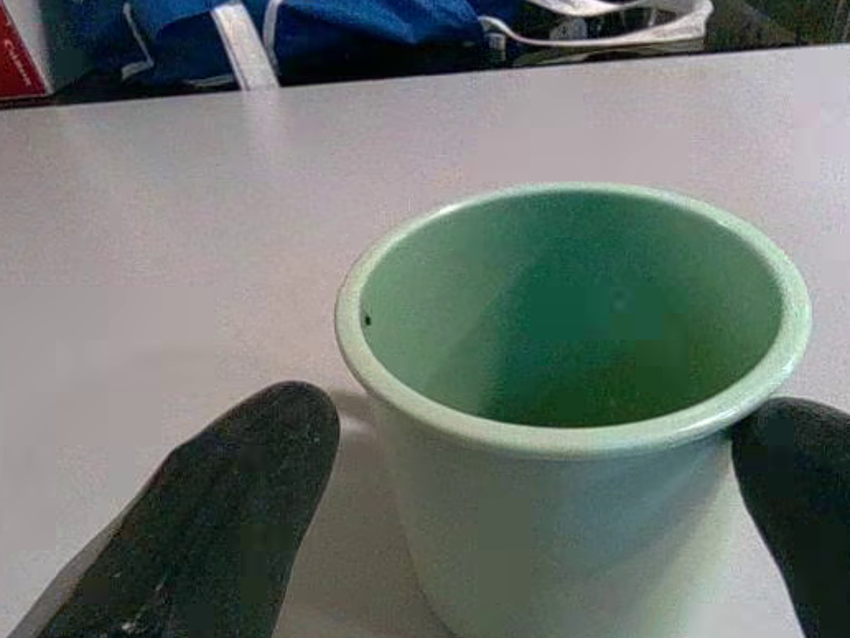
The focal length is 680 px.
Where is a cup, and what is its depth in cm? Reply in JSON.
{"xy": [560, 348], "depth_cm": 16.8}
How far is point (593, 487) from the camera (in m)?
0.10
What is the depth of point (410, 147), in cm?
40.1
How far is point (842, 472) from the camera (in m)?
0.08
